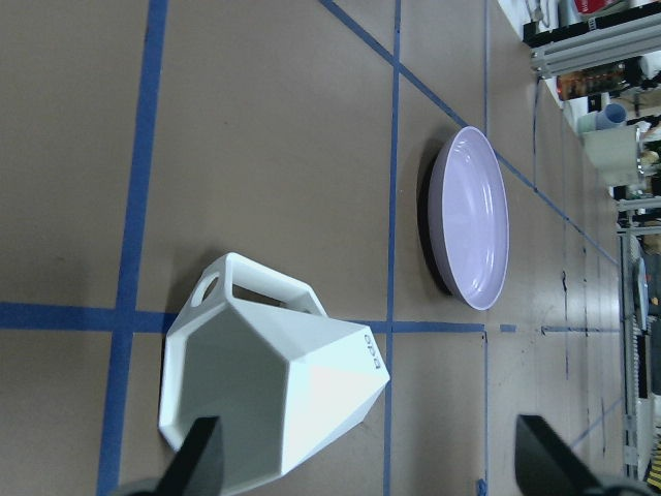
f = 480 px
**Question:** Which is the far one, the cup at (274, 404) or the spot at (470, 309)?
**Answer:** the spot at (470, 309)

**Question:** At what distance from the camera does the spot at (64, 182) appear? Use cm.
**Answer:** 19.8 cm

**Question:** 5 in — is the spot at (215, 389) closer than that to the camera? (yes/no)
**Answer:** no

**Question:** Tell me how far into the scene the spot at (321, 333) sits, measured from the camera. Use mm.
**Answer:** 235 mm

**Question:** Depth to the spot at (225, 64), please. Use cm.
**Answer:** 27.2 cm

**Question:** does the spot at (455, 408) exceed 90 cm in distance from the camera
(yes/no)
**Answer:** no

